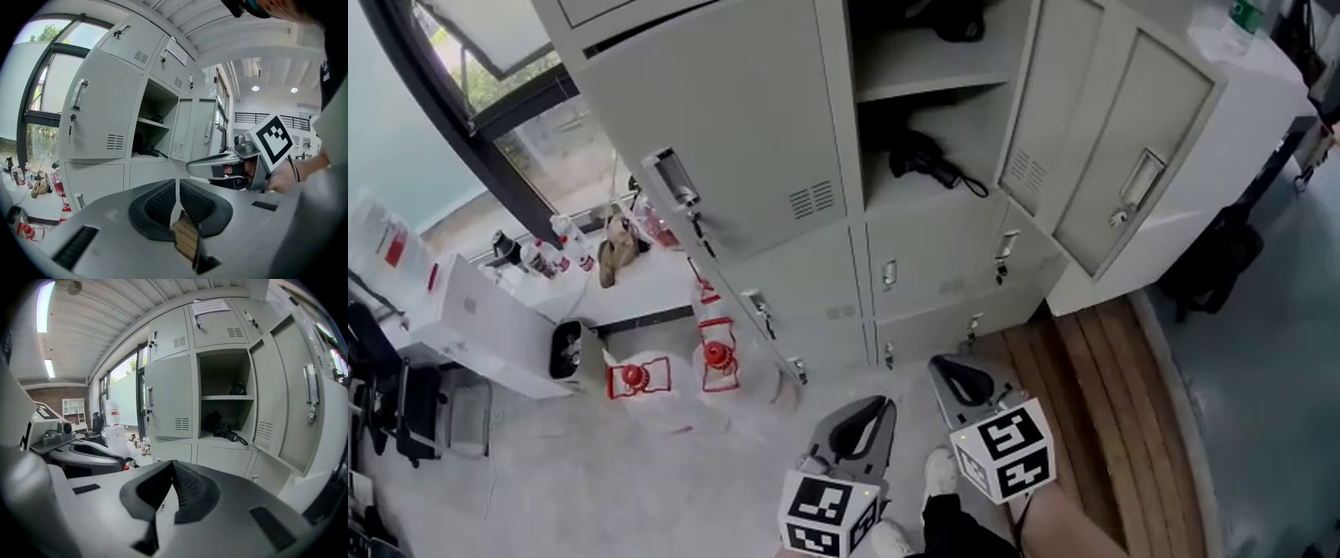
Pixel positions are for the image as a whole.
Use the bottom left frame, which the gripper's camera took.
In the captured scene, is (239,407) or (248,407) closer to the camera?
(248,407)

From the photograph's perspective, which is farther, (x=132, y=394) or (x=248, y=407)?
(x=132, y=394)

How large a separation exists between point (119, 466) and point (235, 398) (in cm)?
45.9

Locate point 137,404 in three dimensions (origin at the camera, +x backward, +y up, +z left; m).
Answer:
(-1.527, 0.287, 0.719)

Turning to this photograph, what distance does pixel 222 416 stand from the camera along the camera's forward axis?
65.8cm

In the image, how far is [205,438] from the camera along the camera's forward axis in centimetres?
38.9

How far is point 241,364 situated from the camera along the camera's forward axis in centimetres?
37.3

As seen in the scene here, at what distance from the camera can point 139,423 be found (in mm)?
1553

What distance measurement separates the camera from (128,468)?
0.745 meters

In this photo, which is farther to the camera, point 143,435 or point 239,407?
point 143,435

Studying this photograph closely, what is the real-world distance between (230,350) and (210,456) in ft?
1.651

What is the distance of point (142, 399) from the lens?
1.550 meters

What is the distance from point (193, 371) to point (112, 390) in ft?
8.808

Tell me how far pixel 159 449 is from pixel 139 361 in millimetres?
1794

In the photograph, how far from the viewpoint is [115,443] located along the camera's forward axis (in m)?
1.205

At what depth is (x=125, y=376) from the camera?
1.756 meters

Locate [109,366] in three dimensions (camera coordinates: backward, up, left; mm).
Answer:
(-1982, 1680, 2070)
